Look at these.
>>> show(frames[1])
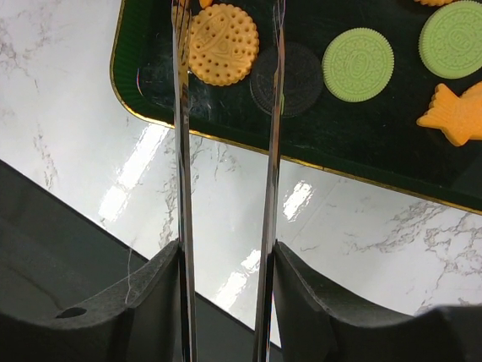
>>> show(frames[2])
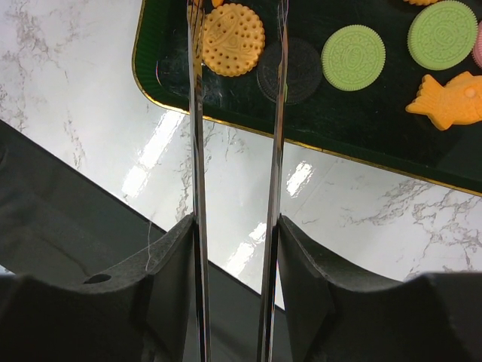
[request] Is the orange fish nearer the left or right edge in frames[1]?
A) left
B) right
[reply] B
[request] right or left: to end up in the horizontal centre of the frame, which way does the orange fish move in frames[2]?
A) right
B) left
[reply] B
